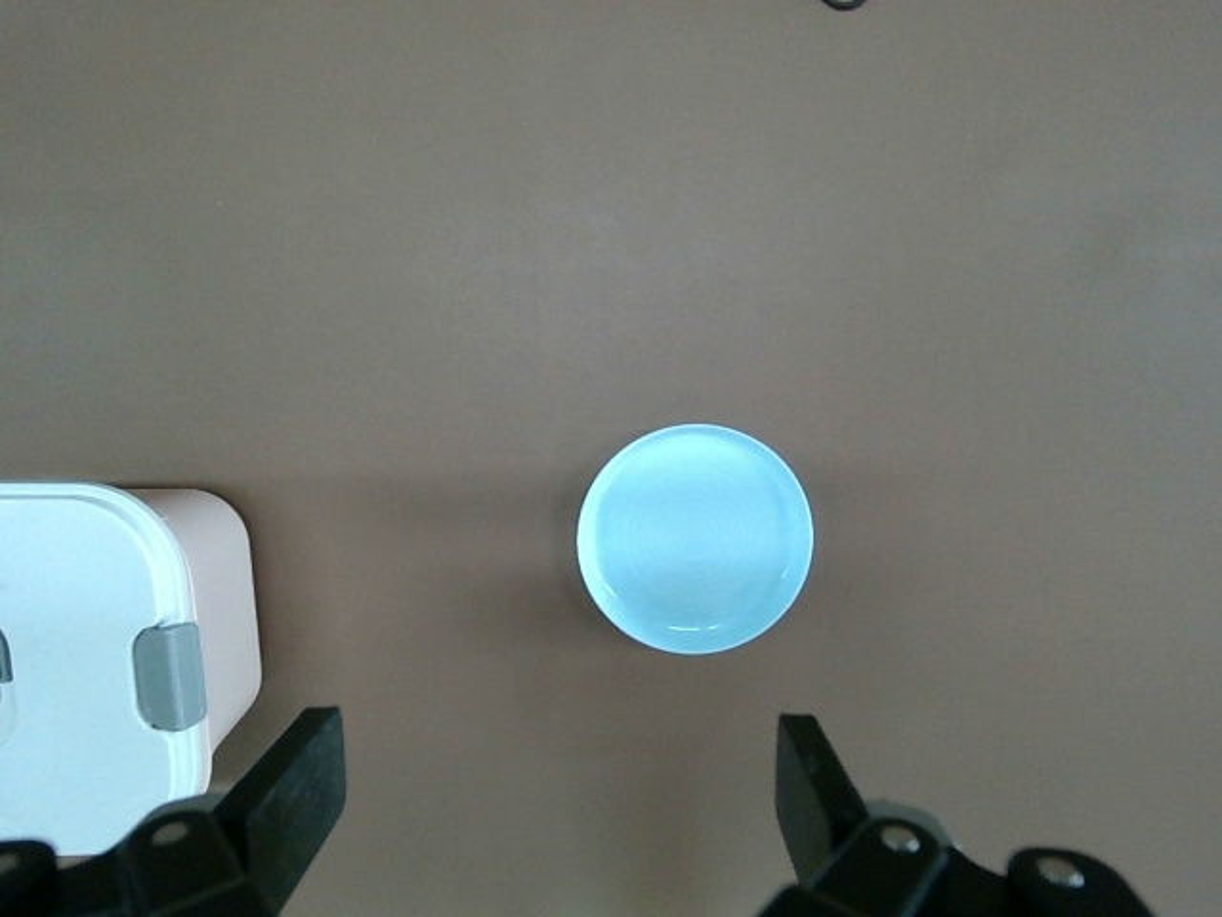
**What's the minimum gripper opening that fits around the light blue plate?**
Looks like 18.3 centimeters.

